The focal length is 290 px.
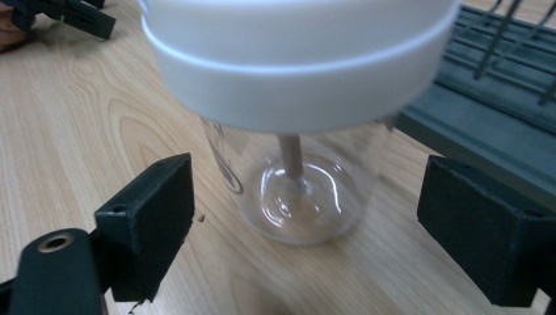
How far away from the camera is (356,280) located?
12.6cm

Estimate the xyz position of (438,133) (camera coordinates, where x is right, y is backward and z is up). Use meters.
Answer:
(0.091, -0.159, 0.014)

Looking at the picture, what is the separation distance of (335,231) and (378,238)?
0.82 inches

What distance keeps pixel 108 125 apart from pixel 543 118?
268mm

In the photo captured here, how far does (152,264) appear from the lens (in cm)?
7.0

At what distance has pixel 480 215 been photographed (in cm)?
7.0

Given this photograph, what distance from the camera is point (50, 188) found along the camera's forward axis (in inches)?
6.83

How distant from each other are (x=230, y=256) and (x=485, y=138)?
14.6cm

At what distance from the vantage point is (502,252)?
0.07m

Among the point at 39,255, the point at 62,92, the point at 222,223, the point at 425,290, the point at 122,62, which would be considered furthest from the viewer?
the point at 122,62

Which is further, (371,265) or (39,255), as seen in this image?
(371,265)

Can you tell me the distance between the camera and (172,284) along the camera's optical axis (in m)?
0.13

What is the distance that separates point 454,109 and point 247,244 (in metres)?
0.14

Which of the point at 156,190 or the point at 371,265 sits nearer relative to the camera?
the point at 156,190

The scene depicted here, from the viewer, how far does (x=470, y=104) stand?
16.2 cm

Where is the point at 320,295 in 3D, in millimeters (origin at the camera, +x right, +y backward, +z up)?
(19, -123, -60)

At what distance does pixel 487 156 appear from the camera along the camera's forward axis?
0.14m

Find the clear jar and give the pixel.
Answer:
(298, 190)
